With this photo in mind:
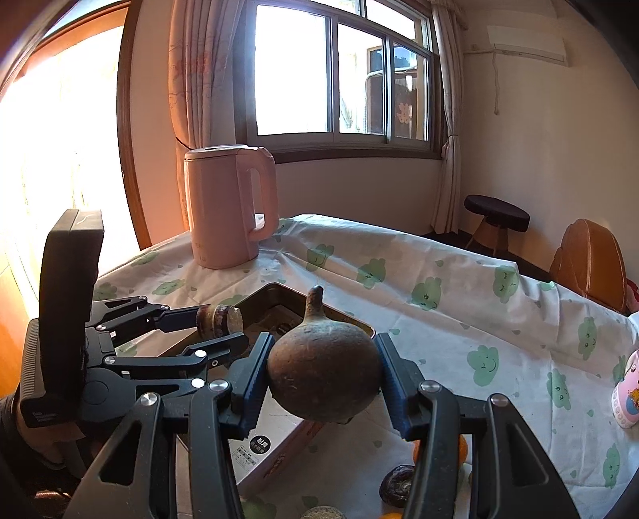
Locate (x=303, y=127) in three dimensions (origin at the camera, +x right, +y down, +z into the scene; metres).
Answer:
(-0.109, -0.852, 1.229)

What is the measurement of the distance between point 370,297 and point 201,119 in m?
0.939

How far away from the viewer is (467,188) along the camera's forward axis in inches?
79.07

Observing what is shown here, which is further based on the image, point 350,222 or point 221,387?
point 350,222

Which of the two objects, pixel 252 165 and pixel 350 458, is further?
pixel 252 165

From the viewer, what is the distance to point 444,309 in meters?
0.316

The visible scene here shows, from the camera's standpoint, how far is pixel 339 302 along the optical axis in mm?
337

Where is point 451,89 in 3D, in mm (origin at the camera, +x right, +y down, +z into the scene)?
(1107, -1589, 1418)

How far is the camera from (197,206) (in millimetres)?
383

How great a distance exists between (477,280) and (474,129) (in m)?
2.314

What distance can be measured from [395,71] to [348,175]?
3.419ft

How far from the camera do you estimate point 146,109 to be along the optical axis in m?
0.636

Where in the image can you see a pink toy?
[629, 395]

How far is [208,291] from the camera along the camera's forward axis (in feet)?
1.201

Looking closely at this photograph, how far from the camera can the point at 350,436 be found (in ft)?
0.593

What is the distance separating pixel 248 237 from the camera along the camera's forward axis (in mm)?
432

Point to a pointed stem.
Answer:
[315,305]

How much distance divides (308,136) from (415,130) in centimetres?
112.5

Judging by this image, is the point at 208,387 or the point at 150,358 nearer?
the point at 208,387
